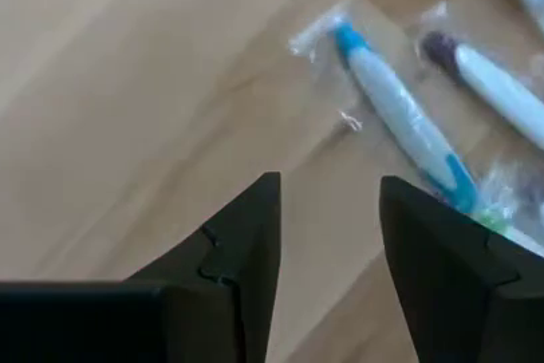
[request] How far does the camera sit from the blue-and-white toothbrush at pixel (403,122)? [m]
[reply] 0.163 metres
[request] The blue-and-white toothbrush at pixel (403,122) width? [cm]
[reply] 1.4 centimetres
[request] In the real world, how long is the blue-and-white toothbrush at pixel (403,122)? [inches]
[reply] 3.3 inches
